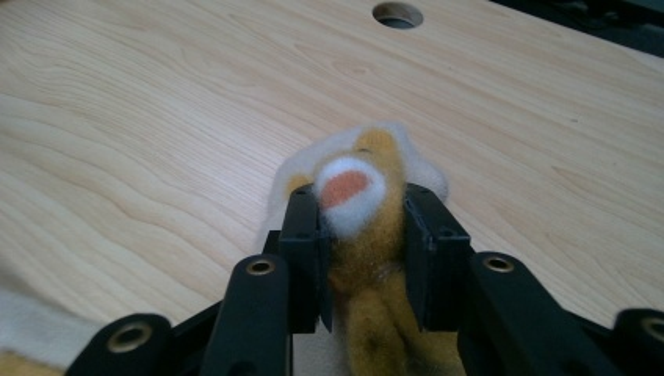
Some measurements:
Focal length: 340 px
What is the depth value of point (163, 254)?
about 0.179 meters
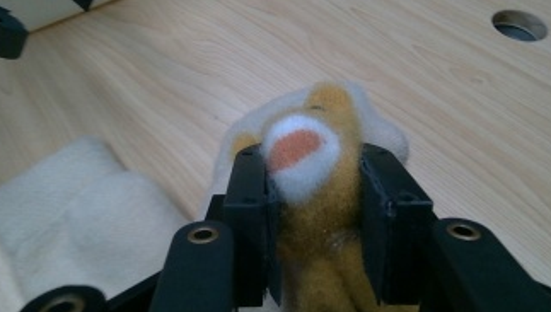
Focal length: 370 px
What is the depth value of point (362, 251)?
about 0.093 meters
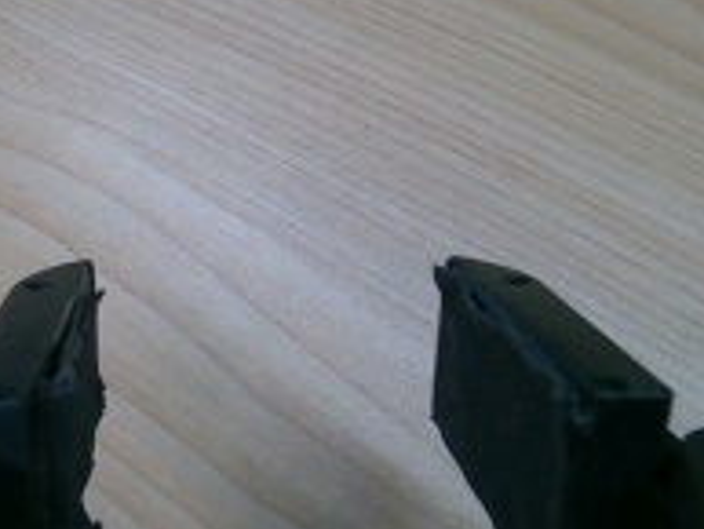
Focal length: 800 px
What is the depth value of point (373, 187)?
about 0.158 meters
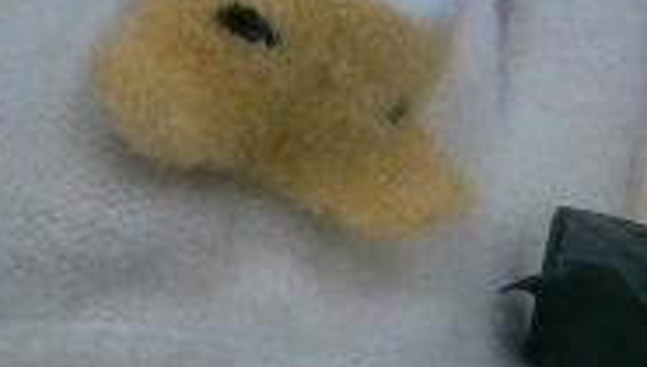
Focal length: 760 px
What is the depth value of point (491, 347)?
about 0.091 meters
